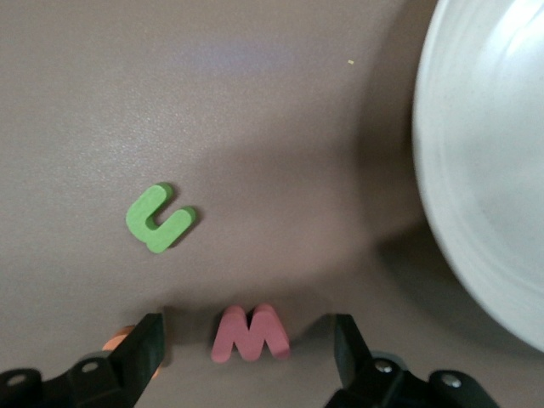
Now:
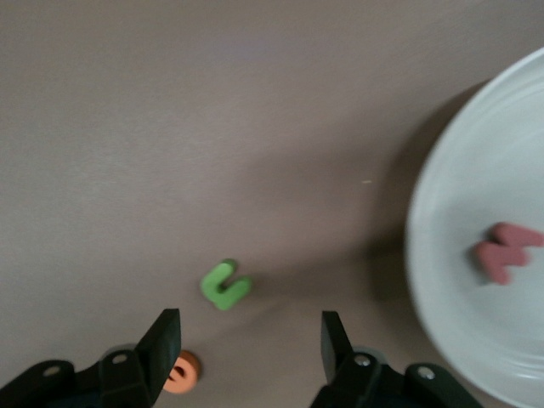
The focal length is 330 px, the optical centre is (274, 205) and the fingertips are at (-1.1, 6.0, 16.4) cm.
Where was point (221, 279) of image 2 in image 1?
[154, 210]
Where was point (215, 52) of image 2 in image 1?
out of view
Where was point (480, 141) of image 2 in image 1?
out of view
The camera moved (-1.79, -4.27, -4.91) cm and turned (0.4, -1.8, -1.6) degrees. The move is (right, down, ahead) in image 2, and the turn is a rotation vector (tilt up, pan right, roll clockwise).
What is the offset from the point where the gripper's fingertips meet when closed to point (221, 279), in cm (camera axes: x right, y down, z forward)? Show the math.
Same point in image 1: (154, 210)
Lens distortion: small
Without the rotation = (154, 210) rotated by (-0.4, 1.8, 1.6) degrees = (165, 209)
Shift in y = 209 - 279 = -70 px
Pixels from centre = 209 - 205 = 4 px
Depth = (focal length * move down - pixels from centre * move ahead) / shift = (330 * (-4.27) - 4 * (-4.91)) / (-70) = (-1409.1 - (-19.64)) / (-70) = -1389.46 / (-70) = 19.8 cm
Right of the camera = (x - centre x) * depth / focal length = (221 - 274) * 19.8 / 330 = -3.2 cm
Down from the camera = (y - centre y) * depth / focal length = (279 - 205) * 19.8 / 330 = 4.4 cm
Offset = (right, down, depth) - fingertips = (-3.2, 4.4, 19.8) - (-1.1, 6.0, 16.4) = (-2.1, -1.6, 3.4) cm
Between the fingers? no
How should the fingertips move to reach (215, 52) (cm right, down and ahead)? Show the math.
Same point in image 1: out of view, so can't triangulate
Depth by eye ≈ 18.1 cm
Right of the camera = (x - centre x) * depth / focal length = (215 - 274) * 18.1 / 330 = -3.2 cm
Down from the camera = (y - centre y) * depth / focal length = (52 - 205) * 18.1 / 330 = -8.4 cm
Offset = (right, down, depth) - fingertips = (-3.2, -8.4, 18.1) - (-1.1, 6.0, 16.4) = (-2.1, -14.4, 1.7) cm
Between the fingers? no
